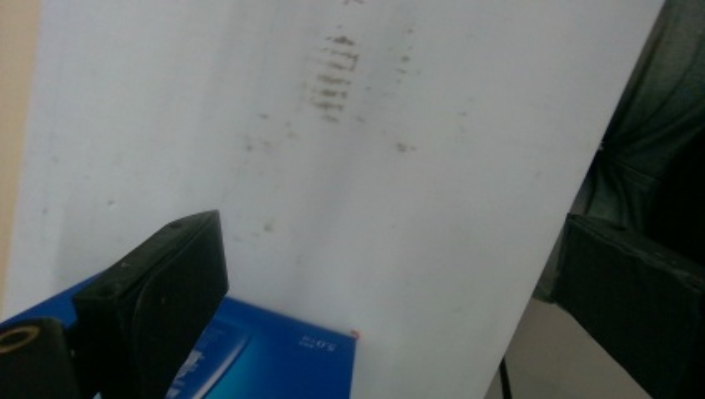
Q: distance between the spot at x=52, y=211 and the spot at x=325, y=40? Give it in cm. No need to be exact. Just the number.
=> 31
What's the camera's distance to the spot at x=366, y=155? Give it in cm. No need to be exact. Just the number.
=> 32
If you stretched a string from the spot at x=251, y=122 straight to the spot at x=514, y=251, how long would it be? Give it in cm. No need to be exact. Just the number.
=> 27
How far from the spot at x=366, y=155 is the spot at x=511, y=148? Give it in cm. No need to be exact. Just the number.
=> 13
